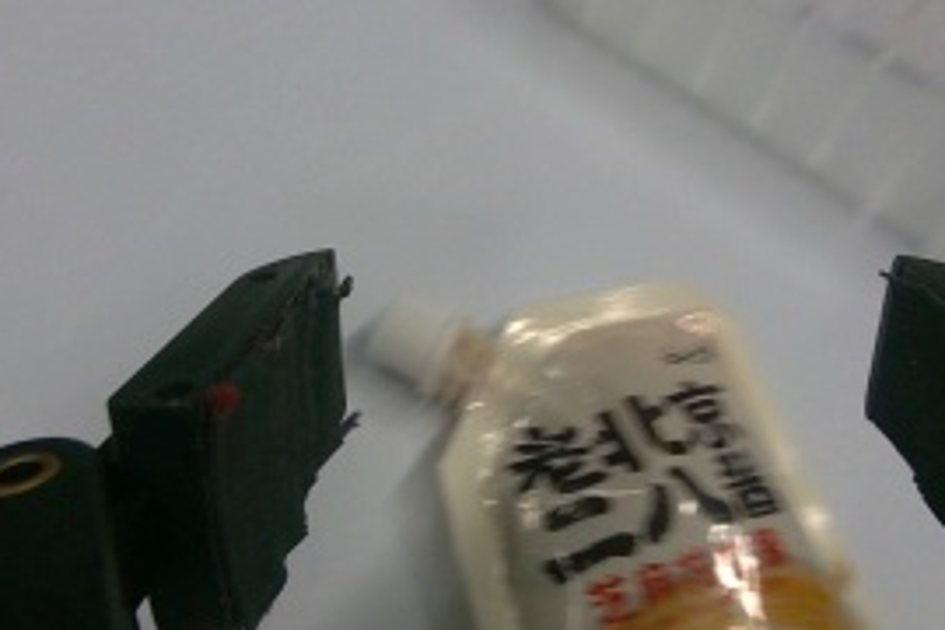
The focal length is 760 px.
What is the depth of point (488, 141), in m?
0.247
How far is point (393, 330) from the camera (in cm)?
17.9
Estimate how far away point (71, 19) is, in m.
0.233
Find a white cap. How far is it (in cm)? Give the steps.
Position in the image: (418, 327)
Edges: (398, 372), (428, 304)
Size in the image = √((428 - 398)² + (372 - 304)²) = 74 px
Real size ≈ 1.7 cm
Depth = focal length × real size / size in the image = 760 × 1.7 / 74 = 17.5 cm
